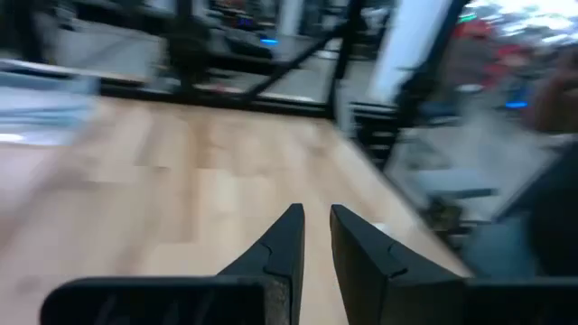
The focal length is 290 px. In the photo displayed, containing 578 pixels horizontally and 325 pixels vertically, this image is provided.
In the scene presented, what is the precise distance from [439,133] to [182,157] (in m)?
3.019

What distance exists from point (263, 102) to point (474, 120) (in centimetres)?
270.6

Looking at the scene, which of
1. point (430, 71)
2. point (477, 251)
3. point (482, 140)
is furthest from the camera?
point (482, 140)

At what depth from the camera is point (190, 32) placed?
1.932 ft

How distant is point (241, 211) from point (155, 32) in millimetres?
811

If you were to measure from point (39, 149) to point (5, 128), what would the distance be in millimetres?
82

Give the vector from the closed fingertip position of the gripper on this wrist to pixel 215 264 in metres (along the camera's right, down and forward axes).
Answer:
(-0.086, 0.080, 0.182)

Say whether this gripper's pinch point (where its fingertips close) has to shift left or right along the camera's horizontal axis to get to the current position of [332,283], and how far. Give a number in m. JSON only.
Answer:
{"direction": "right", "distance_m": 0.032}

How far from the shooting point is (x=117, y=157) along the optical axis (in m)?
0.421

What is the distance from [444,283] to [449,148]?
10.566 ft

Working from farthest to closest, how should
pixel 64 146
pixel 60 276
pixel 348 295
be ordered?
pixel 64 146 → pixel 60 276 → pixel 348 295

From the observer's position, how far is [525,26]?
91.41 inches

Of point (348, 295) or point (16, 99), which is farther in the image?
point (16, 99)

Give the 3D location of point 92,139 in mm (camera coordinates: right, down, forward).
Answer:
(-308, -40, 449)

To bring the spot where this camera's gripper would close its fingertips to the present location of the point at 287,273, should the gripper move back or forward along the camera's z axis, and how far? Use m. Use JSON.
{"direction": "back", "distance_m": 0.050}

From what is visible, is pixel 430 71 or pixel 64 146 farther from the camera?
pixel 430 71

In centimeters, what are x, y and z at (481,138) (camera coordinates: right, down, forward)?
(175.8, -24.6, 267.9)

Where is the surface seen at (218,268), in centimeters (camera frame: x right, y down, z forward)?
(-7.2, 10.2, 28.7)

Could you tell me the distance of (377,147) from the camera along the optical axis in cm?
83.0

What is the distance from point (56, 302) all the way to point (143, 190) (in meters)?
0.371

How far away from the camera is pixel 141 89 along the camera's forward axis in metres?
0.628

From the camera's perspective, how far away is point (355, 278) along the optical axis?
0.256ft

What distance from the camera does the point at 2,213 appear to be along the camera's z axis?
293 mm

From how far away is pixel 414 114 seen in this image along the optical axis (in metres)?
0.821

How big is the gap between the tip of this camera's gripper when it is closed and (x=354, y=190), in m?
0.379

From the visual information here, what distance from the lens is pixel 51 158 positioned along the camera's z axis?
388mm
